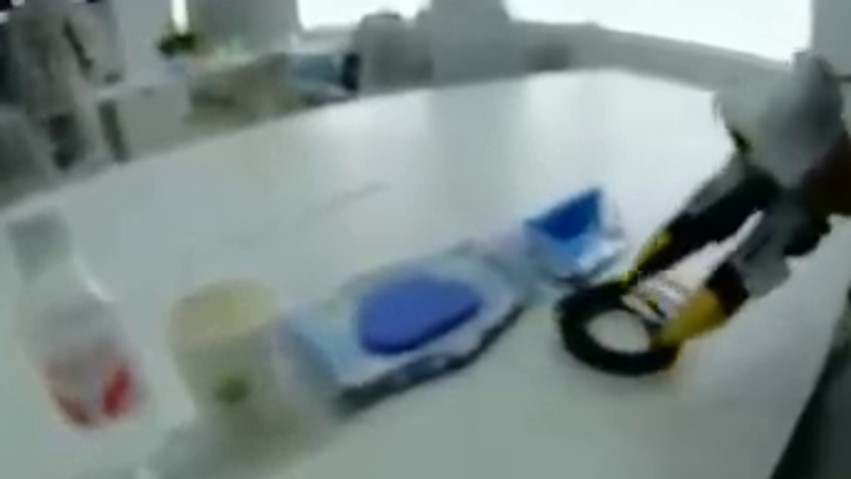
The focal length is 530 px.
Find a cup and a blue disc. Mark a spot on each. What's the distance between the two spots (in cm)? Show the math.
Cup: pixel (224, 323), depth ≈ 30.5 cm
Blue disc: pixel (418, 306), depth ≈ 42.2 cm
Difference in the image plane ≈ 12.4 cm
Depth difference = 42.2 − 30.5 = 11.7 cm
Distance = √(difference in the image plane² + depth difference²) = √(12.4² + 11.7²) = 17.0 cm
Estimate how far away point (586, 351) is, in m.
0.359
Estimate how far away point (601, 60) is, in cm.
231.7
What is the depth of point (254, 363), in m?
0.302
